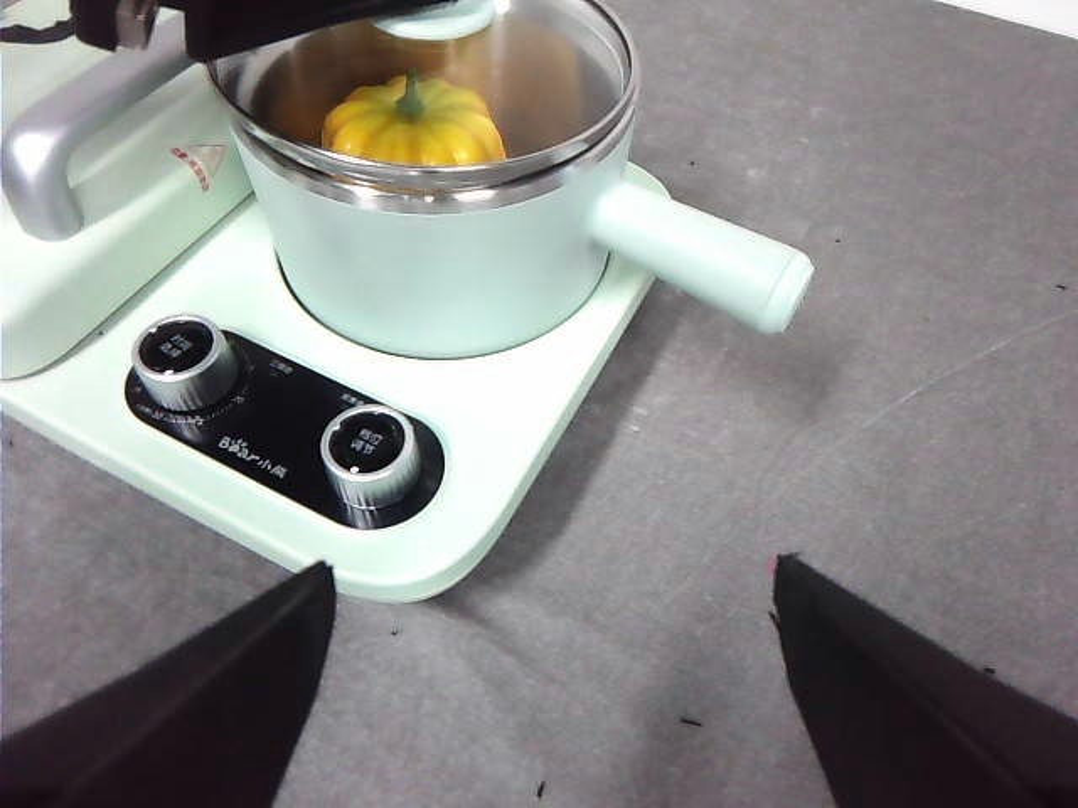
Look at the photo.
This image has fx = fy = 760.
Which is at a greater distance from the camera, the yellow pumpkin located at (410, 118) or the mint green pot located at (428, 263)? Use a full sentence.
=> Of the yellow pumpkin located at (410, 118) and the mint green pot located at (428, 263), the more remote from the camera is the yellow pumpkin.
